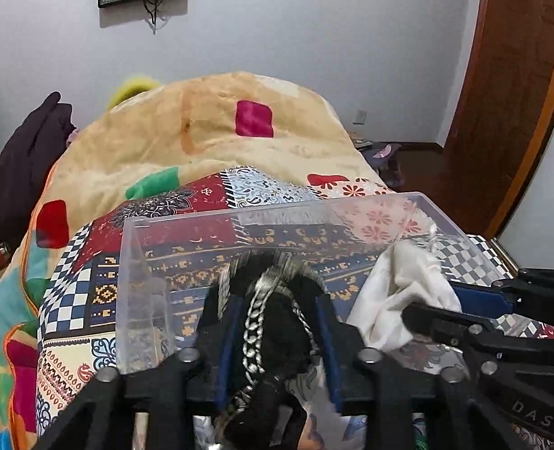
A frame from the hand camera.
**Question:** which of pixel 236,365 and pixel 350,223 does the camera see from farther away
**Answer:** The farther one is pixel 350,223.

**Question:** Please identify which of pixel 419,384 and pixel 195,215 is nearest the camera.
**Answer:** Pixel 419,384 is closer to the camera.

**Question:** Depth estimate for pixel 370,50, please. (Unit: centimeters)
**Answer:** Its depth is about 132.3 centimeters.

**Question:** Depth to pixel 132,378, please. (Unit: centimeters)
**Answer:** The camera is 6.8 centimeters from pixel 132,378.

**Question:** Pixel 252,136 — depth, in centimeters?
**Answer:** Estimated at 56.0 centimeters.

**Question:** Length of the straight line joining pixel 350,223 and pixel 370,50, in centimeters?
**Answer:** They're about 157.0 centimeters apart.

